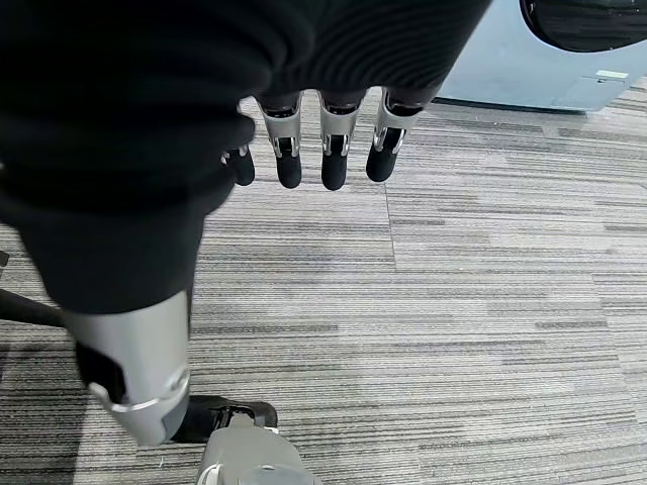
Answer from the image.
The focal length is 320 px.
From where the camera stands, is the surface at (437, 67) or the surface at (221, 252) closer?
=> The surface at (437, 67).
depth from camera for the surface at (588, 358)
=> 633 millimetres.
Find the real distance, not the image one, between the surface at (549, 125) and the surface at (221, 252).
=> 874 millimetres.
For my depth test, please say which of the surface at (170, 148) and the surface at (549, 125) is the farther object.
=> The surface at (549, 125).
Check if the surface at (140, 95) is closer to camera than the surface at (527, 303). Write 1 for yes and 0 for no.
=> 1
